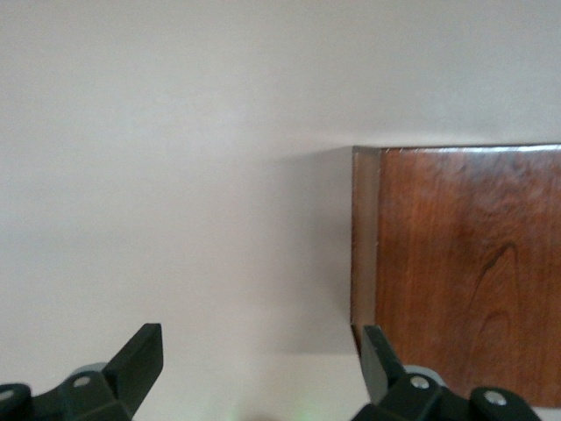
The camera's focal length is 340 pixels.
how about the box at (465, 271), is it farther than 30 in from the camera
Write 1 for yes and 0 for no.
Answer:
0
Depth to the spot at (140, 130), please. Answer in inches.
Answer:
24.1 in
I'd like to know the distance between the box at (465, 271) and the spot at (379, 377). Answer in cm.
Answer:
34.2 cm
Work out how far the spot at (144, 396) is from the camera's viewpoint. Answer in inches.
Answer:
5.2 in
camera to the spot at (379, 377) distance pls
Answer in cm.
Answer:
12.4 cm
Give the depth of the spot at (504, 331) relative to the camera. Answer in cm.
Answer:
42.4 cm
